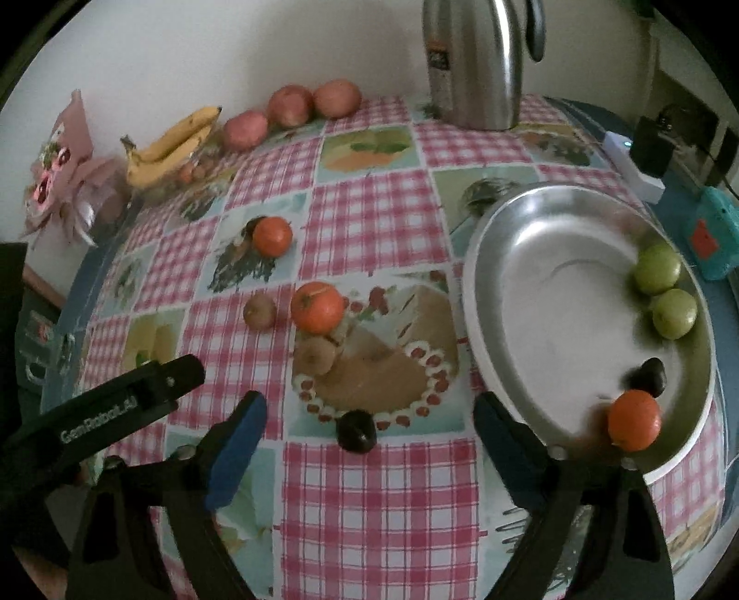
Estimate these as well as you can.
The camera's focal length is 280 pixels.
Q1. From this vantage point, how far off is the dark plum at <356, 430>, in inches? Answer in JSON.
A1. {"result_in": 5.8}

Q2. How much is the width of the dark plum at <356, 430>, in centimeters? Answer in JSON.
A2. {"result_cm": 2.2}

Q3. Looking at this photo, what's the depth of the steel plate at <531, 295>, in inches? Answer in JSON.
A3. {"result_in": 7.0}

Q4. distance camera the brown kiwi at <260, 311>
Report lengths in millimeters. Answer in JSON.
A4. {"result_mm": 195}

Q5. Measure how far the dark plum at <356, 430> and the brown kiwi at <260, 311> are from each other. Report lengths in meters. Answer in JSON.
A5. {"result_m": 0.109}

